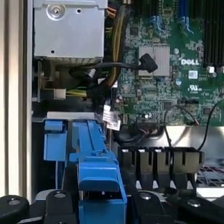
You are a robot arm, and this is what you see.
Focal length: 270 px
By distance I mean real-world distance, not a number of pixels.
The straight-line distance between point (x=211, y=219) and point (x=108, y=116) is 0.247 m.
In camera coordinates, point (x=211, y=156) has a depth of 0.446 m.
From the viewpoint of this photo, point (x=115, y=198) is 0.120 m away.
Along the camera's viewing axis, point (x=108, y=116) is 0.342 m out.
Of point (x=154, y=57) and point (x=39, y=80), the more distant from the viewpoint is point (x=154, y=57).
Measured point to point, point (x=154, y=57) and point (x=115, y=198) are 0.300 m apart.
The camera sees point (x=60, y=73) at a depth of 0.379 m.
